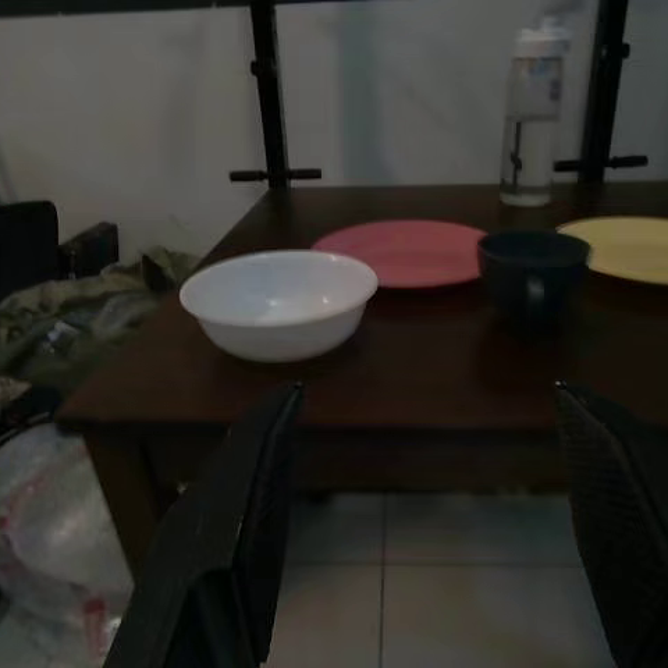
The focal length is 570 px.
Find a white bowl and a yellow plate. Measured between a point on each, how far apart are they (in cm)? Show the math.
White bowl: at (284, 305), depth ≈ 47.9 cm
Yellow plate: at (664, 251), depth ≈ 59.3 cm
Offset in the image plane ≈ 38.7 cm
Depth offset = 59.3 − 47.9 = 11.4 cm
Distance = √(offset in the image plane² + depth offset²) = √(38.7² + 11.4²) = 40.3 cm
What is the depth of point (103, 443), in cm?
38.2
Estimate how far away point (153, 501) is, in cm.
41.4
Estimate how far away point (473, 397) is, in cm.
36.7
